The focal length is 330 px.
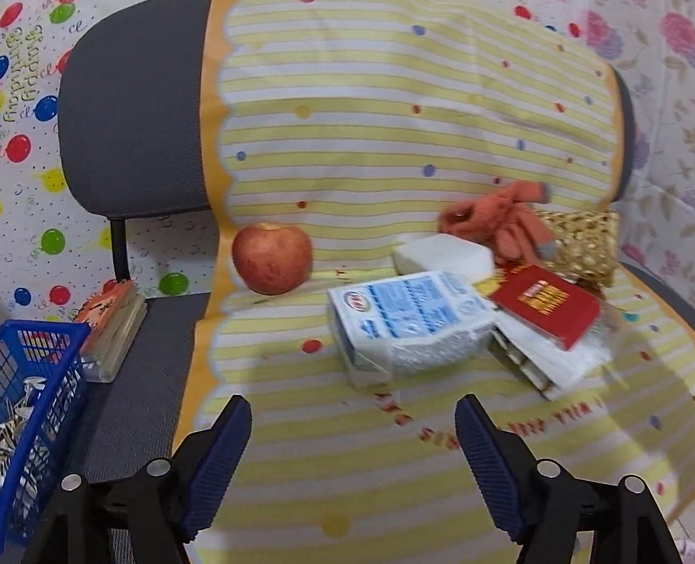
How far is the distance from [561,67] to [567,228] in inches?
10.12

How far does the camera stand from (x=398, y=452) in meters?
0.168

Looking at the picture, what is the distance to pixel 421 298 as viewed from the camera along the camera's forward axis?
237mm

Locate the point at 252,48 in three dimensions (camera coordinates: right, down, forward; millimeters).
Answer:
(-91, -232, 256)

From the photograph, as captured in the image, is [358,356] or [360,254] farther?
[360,254]

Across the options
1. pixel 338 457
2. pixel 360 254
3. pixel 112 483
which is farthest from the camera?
pixel 360 254

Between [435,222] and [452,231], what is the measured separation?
0.025 m

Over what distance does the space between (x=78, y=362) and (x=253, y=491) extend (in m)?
0.156

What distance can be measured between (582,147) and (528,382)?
374mm

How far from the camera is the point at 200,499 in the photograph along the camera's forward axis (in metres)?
0.062

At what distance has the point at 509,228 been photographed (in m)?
0.341

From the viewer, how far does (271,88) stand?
27.2 cm

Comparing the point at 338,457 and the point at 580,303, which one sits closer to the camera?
the point at 338,457

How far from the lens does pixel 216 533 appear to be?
0.126 meters

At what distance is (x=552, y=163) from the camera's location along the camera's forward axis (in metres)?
0.366

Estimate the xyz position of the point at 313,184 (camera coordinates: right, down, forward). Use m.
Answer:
(-0.034, -0.098, 0.323)

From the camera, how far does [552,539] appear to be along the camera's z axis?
4.1 centimetres

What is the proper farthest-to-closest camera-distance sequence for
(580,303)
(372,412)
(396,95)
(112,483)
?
(396,95) > (580,303) > (372,412) > (112,483)

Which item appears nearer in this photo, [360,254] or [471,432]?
[471,432]

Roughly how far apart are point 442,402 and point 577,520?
152mm

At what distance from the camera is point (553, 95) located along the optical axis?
0.329 metres

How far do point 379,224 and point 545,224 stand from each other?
189mm

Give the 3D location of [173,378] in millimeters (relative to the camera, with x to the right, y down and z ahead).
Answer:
(-132, 71, 220)
